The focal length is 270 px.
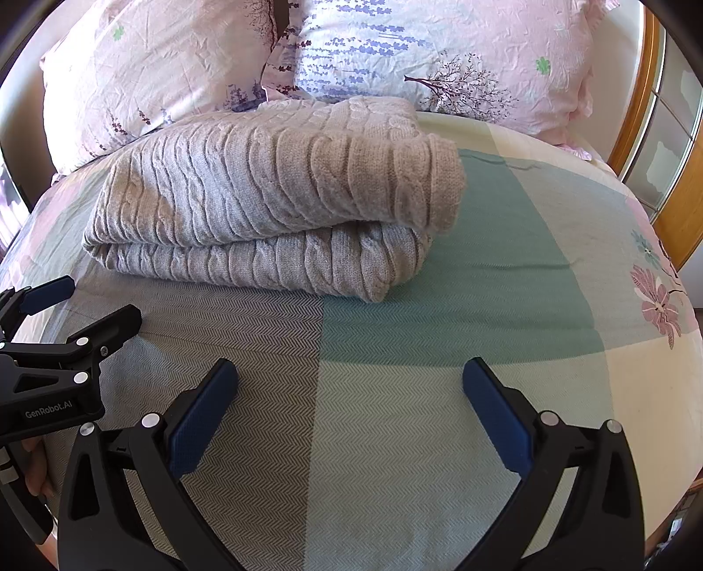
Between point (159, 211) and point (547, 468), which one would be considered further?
point (159, 211)

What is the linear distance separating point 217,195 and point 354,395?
4.50 inches

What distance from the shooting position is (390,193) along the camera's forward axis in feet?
0.318

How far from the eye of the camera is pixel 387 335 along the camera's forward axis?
0.445ft

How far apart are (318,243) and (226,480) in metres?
0.124

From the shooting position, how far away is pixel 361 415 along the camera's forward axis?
0.375 ft

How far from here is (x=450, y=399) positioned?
11.6 cm

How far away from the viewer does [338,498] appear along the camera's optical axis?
0.093 meters

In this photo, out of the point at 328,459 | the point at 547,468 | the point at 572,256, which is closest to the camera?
the point at 547,468

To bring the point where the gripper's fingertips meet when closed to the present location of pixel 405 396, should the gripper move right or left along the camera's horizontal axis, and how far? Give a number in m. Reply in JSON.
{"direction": "right", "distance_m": 0.025}

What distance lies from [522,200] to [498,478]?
21.3 cm

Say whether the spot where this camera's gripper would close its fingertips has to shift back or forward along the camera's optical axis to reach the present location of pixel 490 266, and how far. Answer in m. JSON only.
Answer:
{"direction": "forward", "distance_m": 0.028}

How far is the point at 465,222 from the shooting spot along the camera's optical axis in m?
0.178

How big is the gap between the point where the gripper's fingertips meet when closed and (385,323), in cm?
2.6

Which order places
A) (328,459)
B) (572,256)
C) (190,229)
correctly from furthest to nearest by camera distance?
(572,256), (190,229), (328,459)

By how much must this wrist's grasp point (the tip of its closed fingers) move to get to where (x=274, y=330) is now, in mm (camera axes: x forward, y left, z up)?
(8, 41, 13)

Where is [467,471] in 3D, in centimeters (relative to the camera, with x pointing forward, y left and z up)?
(9.6, -5.4, -8.6)

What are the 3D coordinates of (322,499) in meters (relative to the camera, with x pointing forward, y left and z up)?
(0.092, 0.012, -0.094)

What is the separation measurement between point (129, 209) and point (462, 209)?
0.228m

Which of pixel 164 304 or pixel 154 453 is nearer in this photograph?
pixel 154 453

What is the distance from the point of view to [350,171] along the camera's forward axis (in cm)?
9.4

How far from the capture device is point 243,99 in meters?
0.294

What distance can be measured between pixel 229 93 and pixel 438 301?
366 mm

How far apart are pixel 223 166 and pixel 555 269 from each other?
21.7 centimetres

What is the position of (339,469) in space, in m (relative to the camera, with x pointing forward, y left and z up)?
(0.100, 0.005, -0.081)

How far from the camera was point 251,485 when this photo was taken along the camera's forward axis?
9.4 centimetres
